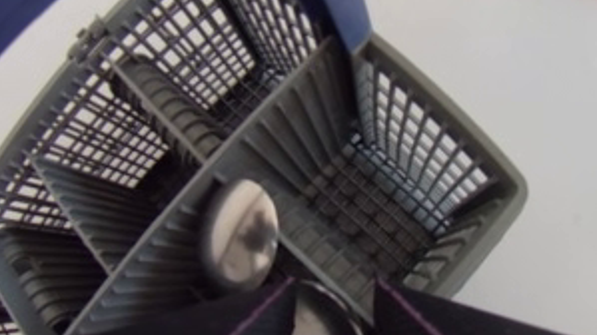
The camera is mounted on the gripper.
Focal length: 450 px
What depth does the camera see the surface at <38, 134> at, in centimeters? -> 16.1 cm
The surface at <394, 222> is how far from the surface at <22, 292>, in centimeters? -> 17.9 cm
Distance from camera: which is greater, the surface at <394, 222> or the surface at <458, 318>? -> The surface at <394, 222>
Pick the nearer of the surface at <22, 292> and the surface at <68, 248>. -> The surface at <22, 292>
